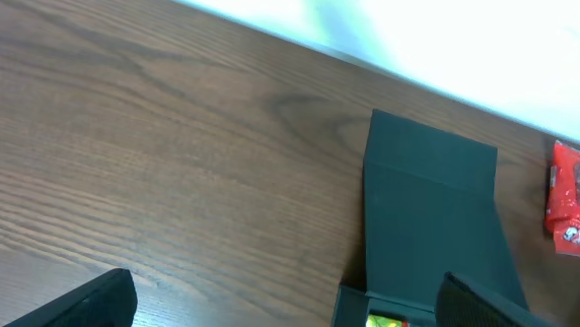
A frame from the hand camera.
- How far is the spot at pixel <309, 230> located from the spot at pixel <165, 273> (cm)? Return JSON.
- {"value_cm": 17.8}
- From this vantage point, how far off is the spot at pixel <453, 171> (cm)? Return JSON.
- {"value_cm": 47.2}
- What's the as-the-crow-flies distance from the spot at pixel <249, 132> to the spot at pixel <453, 171> (cm)? Return JSON.
- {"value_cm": 29.3}
- Estimate the camera's range to the spot at pixel <165, 273>. Use cm. Return JSON.
- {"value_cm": 37.0}
- Can you estimate how far the spot at pixel <49, 76> is from the spot at pixel <396, 193> (cm)? Return JSON.
- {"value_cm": 45.5}
- How far does the camera sit from the spot at pixel <309, 230> (cm)? Return JSON.
- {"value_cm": 41.4}
